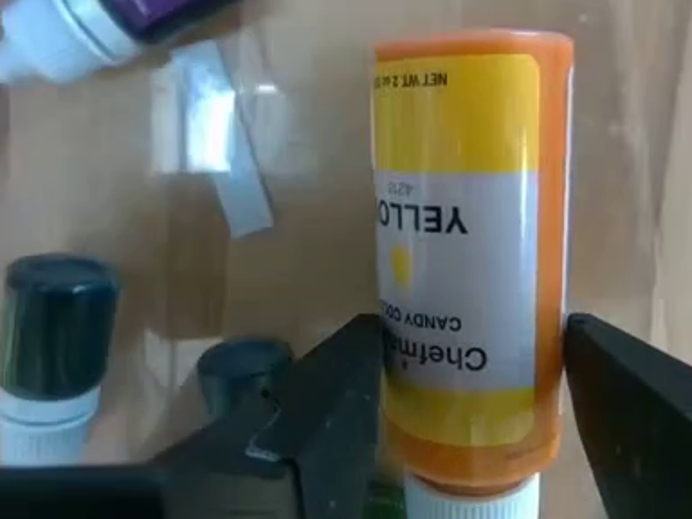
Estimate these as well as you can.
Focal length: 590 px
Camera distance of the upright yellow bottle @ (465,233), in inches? Approximately 3.5 in.
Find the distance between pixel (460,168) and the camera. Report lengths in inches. About 3.4 in from the camera.
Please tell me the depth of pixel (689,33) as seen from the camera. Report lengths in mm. Around 114 mm.
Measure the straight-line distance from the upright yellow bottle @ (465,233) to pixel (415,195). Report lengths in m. Close to 0.010 m.
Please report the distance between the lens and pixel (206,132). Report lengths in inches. Its depth is about 4.9 in.
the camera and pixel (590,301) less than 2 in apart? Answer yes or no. No.
